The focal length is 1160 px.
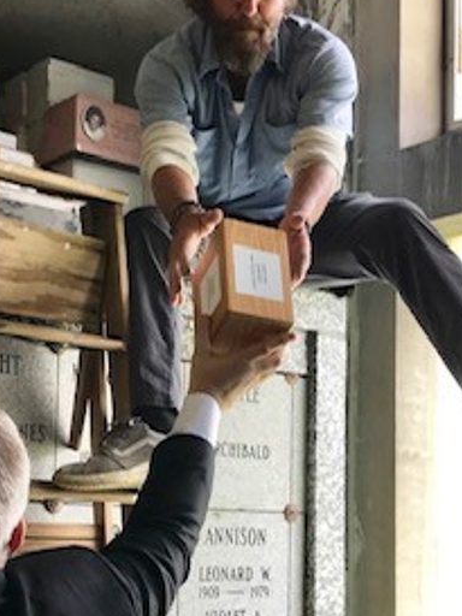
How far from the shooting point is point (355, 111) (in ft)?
10.9

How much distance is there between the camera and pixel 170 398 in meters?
2.43

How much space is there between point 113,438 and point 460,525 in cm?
117

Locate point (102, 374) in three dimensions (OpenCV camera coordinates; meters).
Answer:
(-0.28, 0.15, 2.56)

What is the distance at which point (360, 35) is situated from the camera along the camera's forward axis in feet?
10.9

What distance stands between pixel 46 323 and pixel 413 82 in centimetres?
124

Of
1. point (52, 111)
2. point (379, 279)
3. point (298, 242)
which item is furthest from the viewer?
point (52, 111)

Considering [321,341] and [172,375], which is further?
[321,341]

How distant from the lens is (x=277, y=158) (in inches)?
106

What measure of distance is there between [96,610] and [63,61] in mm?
2466

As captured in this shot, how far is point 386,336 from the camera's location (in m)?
3.14

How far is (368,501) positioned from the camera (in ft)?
10.2

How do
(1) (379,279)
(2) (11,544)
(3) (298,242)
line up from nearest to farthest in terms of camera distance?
(2) (11,544) → (3) (298,242) → (1) (379,279)

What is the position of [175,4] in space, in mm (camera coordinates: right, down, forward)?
(-168, -887, 3526)

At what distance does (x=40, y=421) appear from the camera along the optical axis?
2615 millimetres

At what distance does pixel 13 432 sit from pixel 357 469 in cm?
188

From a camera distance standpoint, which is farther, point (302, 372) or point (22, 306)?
point (302, 372)

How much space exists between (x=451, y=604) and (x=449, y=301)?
1.15 m

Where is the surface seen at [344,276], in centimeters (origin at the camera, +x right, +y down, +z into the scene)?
(25, -7, 264)

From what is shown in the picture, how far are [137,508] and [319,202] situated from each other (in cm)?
91

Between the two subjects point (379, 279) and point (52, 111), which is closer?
point (379, 279)

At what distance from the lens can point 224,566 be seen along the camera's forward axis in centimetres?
289

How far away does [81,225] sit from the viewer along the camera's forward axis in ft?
8.82
